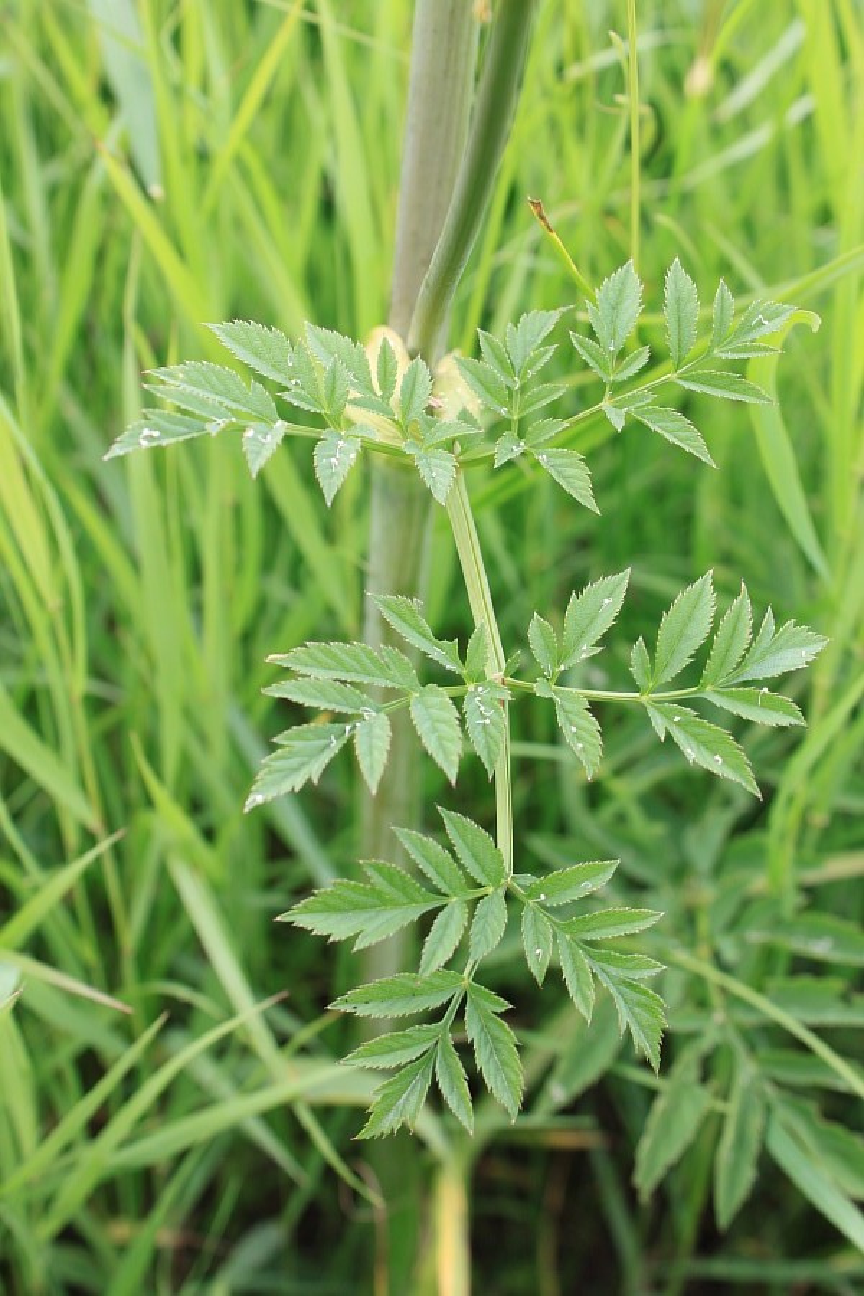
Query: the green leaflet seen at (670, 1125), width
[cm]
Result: Maybe 1.9 cm.
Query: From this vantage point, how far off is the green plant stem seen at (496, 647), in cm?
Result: Around 50.3 cm.
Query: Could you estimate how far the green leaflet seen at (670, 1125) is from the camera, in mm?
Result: 686 mm or so.
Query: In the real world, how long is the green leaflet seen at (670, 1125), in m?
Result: I make the green leaflet seen at (670, 1125) about 0.056 m.
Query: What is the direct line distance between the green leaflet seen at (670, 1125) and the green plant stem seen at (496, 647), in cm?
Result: About 27.0 cm.
